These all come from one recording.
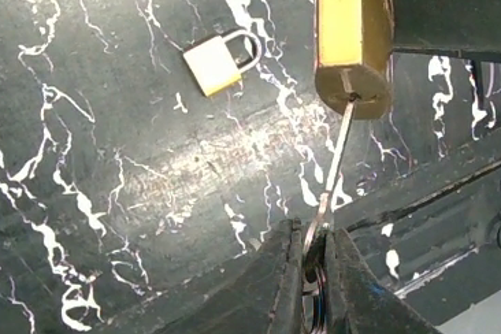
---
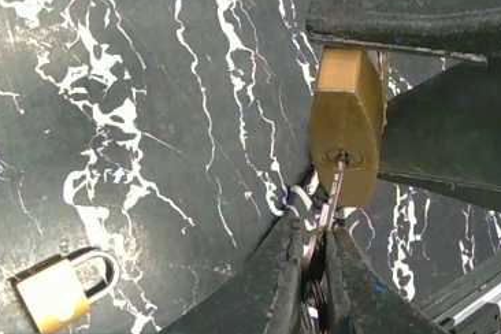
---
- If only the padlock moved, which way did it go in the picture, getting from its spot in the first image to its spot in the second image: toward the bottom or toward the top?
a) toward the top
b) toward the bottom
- b
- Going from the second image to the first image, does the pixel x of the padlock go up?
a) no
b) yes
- b
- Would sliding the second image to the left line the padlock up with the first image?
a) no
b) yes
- a
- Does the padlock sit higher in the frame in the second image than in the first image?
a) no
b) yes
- a
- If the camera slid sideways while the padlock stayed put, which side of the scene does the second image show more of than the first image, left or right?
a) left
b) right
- b
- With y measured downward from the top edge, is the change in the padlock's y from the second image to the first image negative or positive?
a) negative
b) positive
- a
